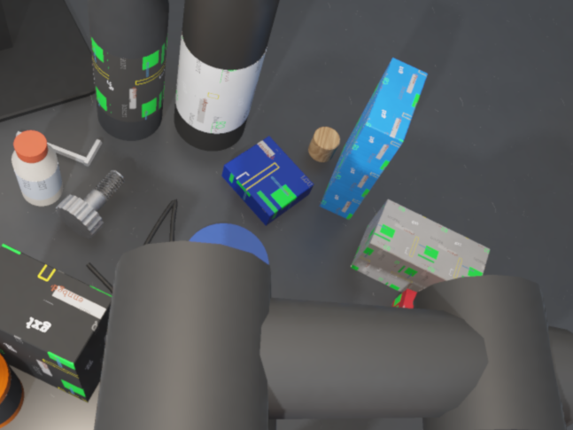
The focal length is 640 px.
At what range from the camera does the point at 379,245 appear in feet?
2.23

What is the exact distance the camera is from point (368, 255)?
0.70 m

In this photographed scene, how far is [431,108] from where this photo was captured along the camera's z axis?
87.4 centimetres

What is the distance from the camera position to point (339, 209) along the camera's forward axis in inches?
29.84

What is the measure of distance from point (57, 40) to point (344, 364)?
0.58m

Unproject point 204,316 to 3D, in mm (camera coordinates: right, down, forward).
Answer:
(-48, 59, 371)

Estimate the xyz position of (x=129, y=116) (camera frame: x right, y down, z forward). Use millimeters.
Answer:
(-174, -109, 709)

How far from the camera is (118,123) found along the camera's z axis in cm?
72.4

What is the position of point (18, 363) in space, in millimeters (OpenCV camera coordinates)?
(-245, 135, 584)

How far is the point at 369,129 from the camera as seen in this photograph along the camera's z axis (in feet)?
2.03

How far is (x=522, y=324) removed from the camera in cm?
47.7

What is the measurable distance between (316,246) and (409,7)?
430 millimetres

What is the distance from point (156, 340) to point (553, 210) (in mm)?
646

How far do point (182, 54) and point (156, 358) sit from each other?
38.6 centimetres

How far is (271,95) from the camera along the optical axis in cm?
82.7

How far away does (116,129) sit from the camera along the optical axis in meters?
0.73
